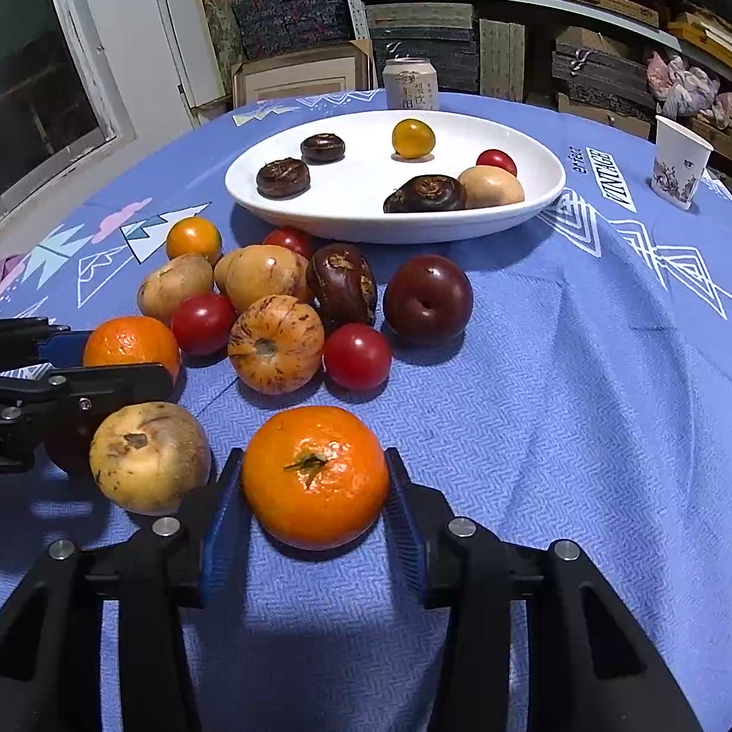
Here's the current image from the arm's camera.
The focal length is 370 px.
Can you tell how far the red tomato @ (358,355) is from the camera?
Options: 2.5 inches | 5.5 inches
5.5 inches
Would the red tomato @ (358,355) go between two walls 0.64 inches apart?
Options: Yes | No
No
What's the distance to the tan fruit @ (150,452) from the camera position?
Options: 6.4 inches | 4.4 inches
4.4 inches
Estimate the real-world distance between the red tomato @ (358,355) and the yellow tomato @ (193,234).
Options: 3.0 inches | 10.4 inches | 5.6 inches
5.6 inches
